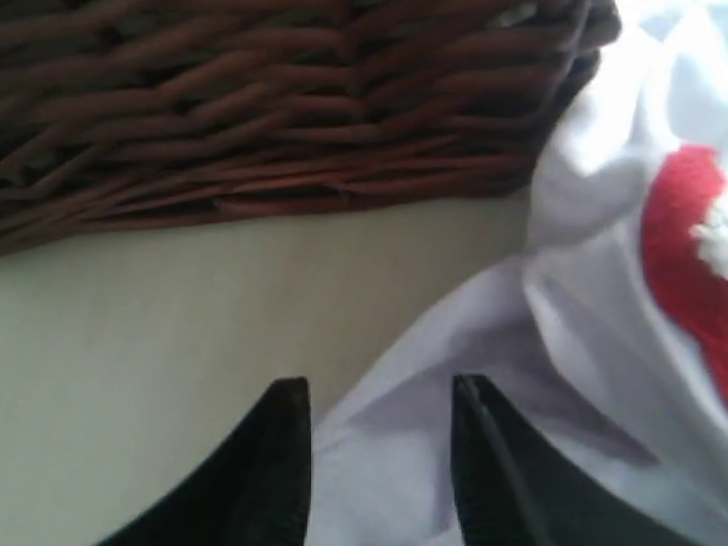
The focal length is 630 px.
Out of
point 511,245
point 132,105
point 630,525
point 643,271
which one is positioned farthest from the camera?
point 511,245

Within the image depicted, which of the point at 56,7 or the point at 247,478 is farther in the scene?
the point at 56,7

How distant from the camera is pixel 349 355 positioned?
19.4cm

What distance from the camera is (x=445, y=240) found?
202mm

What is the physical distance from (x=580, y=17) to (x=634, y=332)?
6.6 cm

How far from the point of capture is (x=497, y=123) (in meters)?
0.163

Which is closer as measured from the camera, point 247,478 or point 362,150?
point 247,478

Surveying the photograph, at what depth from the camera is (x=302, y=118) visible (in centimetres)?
16.4

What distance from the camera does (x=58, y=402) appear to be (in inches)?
8.02

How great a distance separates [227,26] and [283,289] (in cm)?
9.5

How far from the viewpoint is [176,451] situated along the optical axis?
0.193 metres

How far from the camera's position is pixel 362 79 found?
0.144 m

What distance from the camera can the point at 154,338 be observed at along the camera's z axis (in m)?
0.206

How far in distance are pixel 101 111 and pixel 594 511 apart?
134mm

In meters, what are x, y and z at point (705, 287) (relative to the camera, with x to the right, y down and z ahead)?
(0.060, 0.002, 0.112)

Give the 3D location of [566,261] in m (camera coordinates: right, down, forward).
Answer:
(0.042, -0.002, 0.132)

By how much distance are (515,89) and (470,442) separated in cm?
8.6

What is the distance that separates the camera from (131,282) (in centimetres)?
21.4

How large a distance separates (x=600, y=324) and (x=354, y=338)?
0.278 ft

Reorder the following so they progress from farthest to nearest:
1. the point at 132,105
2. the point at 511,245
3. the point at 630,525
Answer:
1. the point at 511,245
2. the point at 132,105
3. the point at 630,525

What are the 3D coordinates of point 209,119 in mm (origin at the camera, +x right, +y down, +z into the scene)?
(-38, -38, 157)
